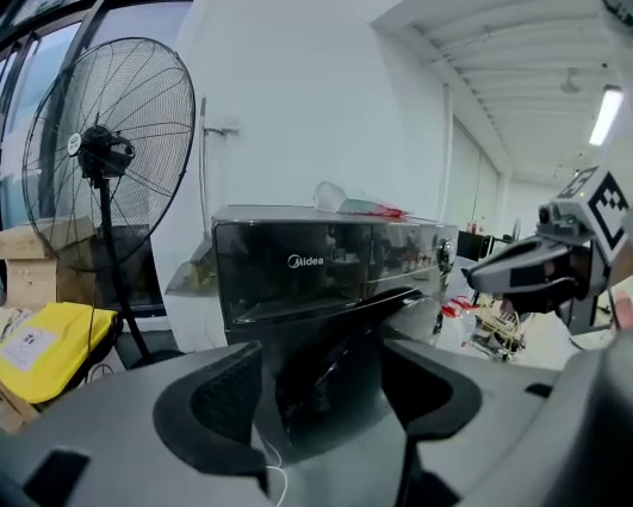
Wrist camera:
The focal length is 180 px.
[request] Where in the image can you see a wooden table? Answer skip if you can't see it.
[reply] skip
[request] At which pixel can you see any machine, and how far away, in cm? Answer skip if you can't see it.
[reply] x=302, y=265, 22.2 centimetres
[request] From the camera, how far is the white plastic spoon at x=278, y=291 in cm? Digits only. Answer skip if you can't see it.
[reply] skip
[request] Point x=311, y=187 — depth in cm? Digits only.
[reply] 98.5
